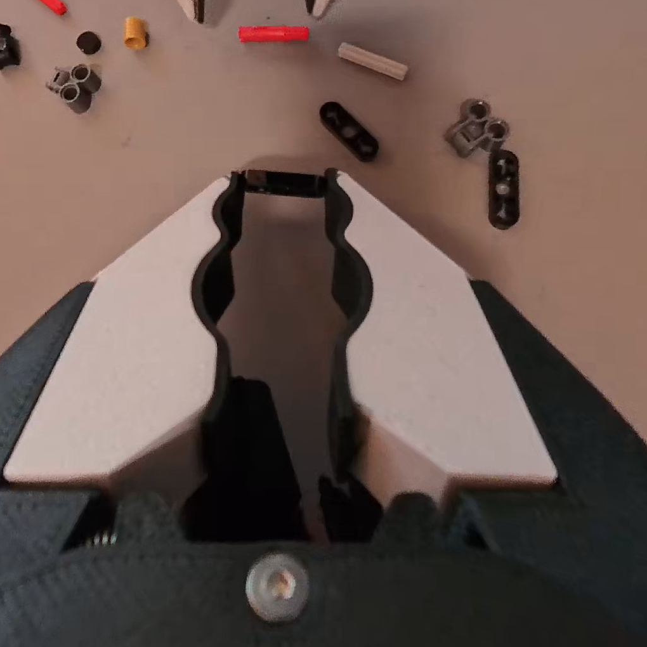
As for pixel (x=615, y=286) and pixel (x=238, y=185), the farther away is pixel (x=615, y=286).
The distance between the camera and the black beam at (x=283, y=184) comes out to 0.129 meters.
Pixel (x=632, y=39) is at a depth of 0.155 meters.
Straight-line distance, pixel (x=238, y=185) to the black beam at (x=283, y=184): 0.013 meters.
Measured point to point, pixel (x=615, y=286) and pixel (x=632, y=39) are 0.080 meters apart.
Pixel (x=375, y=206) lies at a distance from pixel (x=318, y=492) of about 0.080 meters.
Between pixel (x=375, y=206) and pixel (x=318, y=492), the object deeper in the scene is pixel (x=318, y=492).
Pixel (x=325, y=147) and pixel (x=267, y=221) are 0.030 meters apart.
